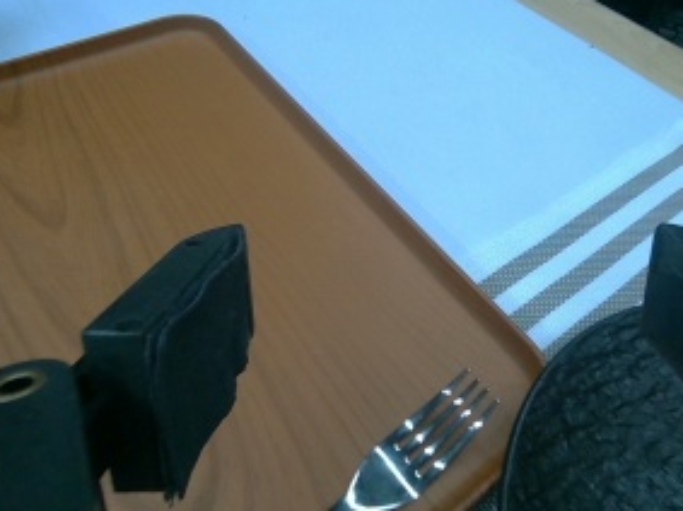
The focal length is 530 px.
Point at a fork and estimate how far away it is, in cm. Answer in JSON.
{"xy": [409, 459], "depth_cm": 20.8}
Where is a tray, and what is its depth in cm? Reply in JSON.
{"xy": [121, 143], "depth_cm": 31.6}
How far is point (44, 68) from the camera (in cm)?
35.7
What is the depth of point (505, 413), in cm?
22.2
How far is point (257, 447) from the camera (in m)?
0.209
